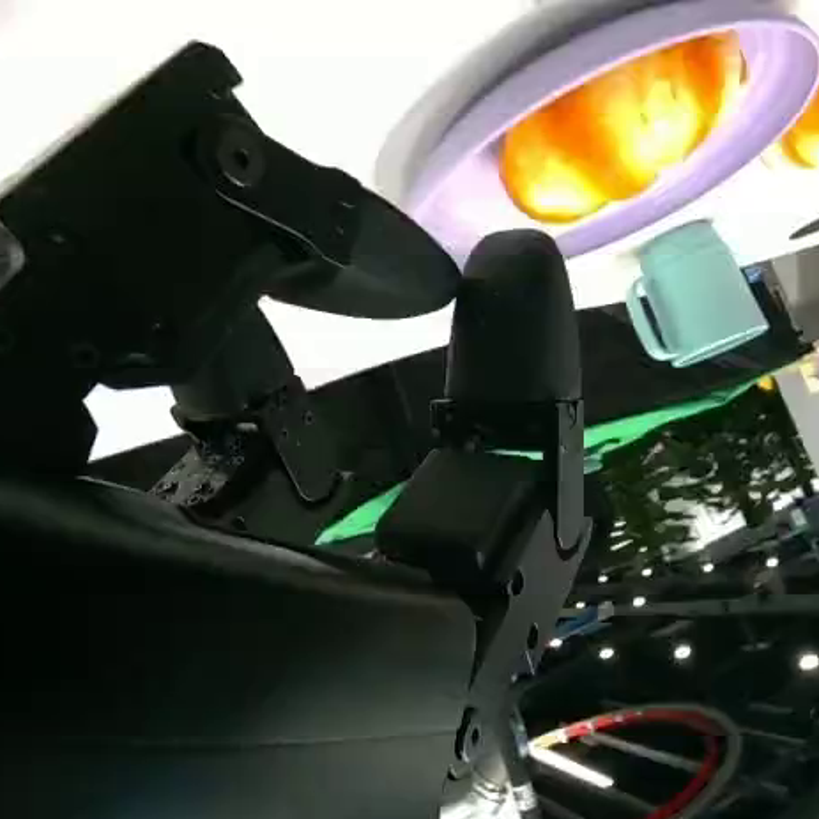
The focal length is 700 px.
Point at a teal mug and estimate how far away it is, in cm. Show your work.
Pixel: (703, 313)
Endpoints: (631, 323), (742, 270)
Apparent size = √((742 - 631)² + (323 - 270)²) = 123 px
Real size ≈ 9.2 cm
Depth = focal length · real size / apparent size = 700 · 9.2 / 123 = 52.4 cm
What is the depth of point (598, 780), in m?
4.728
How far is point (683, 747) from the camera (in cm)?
469.7
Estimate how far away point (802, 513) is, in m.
5.042
